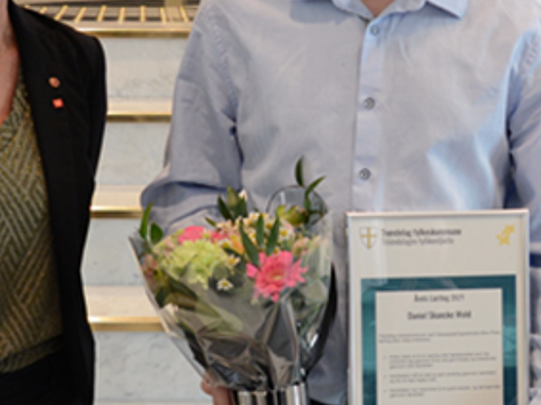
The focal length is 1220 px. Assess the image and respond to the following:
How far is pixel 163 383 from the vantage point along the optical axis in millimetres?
3058

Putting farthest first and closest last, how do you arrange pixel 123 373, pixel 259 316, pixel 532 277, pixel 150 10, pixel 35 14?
pixel 150 10, pixel 123 373, pixel 35 14, pixel 532 277, pixel 259 316

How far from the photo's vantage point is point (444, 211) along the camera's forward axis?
1398mm

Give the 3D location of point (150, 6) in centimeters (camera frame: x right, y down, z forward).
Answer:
(-53, -85, 528)

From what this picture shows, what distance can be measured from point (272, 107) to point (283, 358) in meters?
0.36

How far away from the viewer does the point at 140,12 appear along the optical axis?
493 centimetres

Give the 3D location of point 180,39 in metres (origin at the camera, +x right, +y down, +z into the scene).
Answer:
(-0.30, -0.55, 4.05)

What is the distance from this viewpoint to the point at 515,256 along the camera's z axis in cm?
139

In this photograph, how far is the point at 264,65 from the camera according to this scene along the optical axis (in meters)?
1.51

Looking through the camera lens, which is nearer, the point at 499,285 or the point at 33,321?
the point at 499,285

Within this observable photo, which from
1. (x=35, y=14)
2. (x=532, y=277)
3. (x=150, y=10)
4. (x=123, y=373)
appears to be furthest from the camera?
(x=150, y=10)

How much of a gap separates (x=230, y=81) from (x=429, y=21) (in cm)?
26

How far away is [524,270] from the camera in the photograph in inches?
55.0

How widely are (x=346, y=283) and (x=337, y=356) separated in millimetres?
134

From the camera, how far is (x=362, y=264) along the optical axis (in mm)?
1367

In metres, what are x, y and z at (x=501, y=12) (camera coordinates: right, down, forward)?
(0.28, -0.23, 1.49)

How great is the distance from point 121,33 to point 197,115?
2513 mm

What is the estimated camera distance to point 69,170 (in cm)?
165

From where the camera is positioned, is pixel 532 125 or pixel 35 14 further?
pixel 35 14

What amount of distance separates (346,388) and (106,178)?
2246 millimetres

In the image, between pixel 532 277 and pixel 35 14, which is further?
pixel 35 14

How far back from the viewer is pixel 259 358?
1276 millimetres

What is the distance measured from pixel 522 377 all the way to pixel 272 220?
1.15ft
